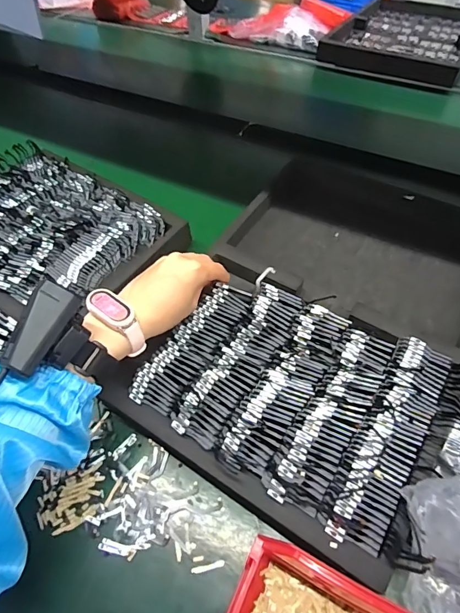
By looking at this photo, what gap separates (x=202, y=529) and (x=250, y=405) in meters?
0.111

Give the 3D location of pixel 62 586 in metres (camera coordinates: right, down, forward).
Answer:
(-0.133, 0.223, 0.316)

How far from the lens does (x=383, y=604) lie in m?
0.270

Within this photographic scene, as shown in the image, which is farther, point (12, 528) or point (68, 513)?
point (68, 513)

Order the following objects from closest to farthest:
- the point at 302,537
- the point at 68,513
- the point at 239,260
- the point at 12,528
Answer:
1. the point at 12,528
2. the point at 302,537
3. the point at 68,513
4. the point at 239,260

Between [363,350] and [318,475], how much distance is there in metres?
0.125

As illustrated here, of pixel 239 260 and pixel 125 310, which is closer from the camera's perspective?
pixel 125 310

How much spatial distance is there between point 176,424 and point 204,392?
0.038 meters

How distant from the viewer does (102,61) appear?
4.006ft

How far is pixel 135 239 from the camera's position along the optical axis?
0.504m

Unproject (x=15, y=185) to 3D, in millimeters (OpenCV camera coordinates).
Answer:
(-298, -169, 554)

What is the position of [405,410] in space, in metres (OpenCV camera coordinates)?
(0.152, 0.090, 0.348)

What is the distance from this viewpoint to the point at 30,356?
28.0cm

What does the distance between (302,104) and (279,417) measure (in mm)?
904

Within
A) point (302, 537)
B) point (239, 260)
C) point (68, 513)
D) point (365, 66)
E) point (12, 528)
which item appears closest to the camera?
point (12, 528)

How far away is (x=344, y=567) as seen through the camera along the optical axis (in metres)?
0.293

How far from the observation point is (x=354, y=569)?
29.1 centimetres

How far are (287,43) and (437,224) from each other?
0.682m

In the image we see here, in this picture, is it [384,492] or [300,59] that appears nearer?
[384,492]

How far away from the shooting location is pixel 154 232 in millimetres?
510

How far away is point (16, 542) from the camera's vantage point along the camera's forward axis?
27.8 centimetres

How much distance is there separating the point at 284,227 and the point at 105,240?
22.8cm

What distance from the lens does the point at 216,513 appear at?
1.137 feet
